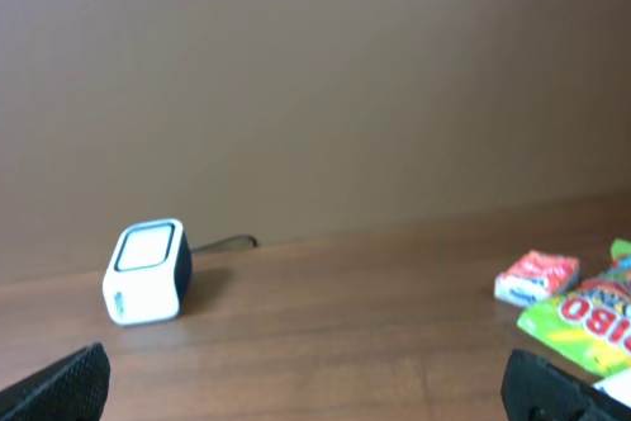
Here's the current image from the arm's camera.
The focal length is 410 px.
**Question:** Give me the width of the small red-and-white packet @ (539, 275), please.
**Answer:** 0.088 m

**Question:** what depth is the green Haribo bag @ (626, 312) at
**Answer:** 0.335 m

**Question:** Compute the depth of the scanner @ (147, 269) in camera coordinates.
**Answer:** 0.496 m

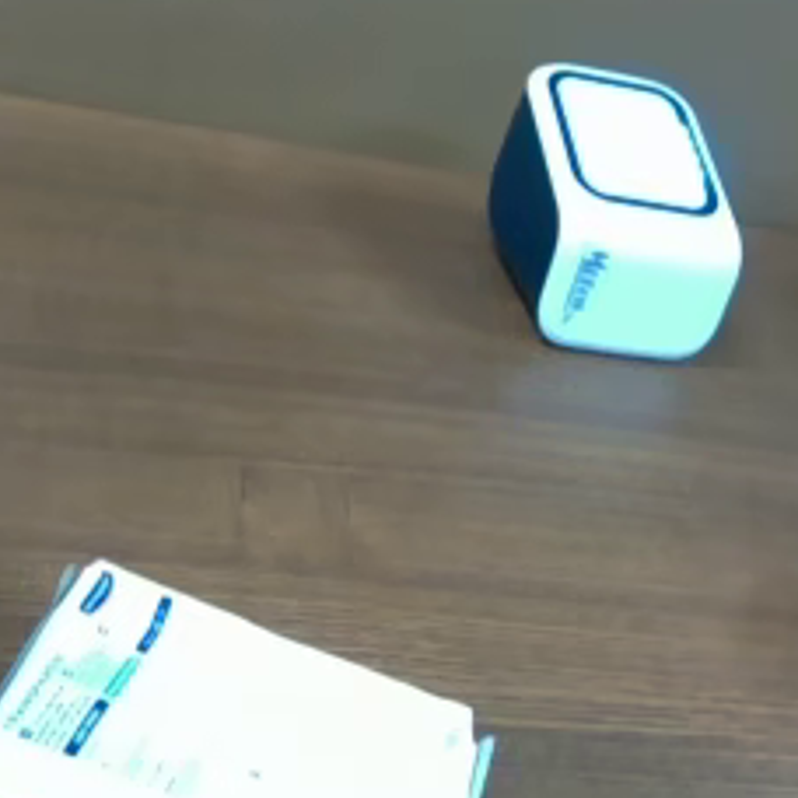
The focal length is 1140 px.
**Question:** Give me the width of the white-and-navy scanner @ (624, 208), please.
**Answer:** 0.115 m

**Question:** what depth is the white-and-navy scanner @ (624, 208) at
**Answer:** 0.483 m

